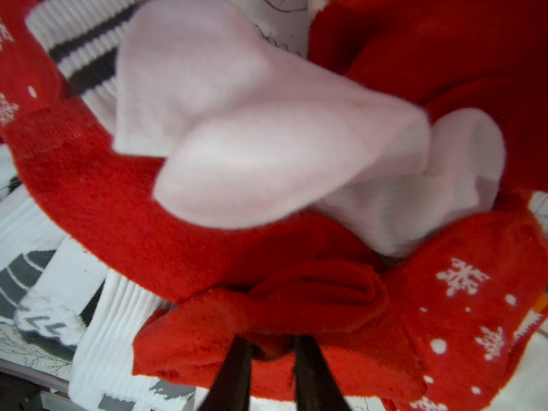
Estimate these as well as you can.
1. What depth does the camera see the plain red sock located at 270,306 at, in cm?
about 8.0 cm
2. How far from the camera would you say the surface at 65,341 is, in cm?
about 14.1 cm
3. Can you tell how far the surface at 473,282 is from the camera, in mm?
about 101 mm
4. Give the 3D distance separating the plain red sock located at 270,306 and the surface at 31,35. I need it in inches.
about 6.6 in
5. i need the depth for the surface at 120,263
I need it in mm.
about 96 mm
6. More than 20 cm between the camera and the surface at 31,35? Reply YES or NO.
NO
